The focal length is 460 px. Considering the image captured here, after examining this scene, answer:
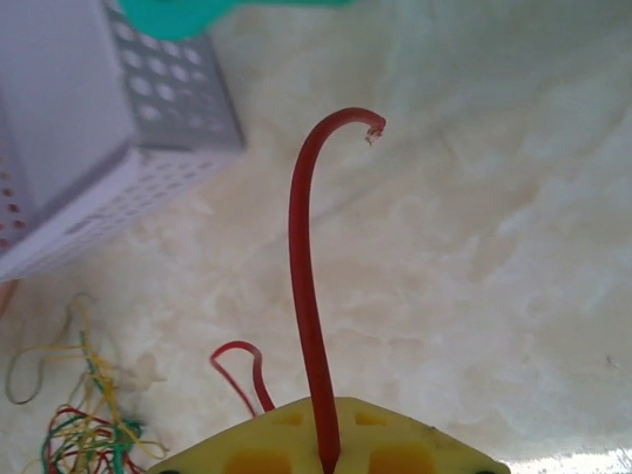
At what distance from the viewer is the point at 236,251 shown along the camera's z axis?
11.50 inches

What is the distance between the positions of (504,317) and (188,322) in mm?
210

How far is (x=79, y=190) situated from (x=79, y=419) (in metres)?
0.199

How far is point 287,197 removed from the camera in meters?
0.267

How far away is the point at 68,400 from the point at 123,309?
13.2 centimetres

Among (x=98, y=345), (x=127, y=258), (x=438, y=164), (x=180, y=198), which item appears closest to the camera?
(x=438, y=164)

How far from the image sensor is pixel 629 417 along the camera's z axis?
0.184 meters

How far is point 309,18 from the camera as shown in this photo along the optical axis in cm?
24.8

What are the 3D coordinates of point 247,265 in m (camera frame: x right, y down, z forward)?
(-0.043, 0.018, 0.289)

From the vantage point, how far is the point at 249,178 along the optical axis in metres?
0.281

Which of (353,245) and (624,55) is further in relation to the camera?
(353,245)

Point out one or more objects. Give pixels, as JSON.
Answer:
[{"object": "red cable", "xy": [301, 254]}]

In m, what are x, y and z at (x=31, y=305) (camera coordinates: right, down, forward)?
(-0.268, 0.065, 0.437)

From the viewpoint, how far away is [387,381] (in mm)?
243

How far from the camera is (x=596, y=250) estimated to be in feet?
0.610

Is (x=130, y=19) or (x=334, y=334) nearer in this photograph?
(x=130, y=19)

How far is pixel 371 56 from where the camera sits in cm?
23.1

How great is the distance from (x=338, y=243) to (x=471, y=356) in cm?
8.9
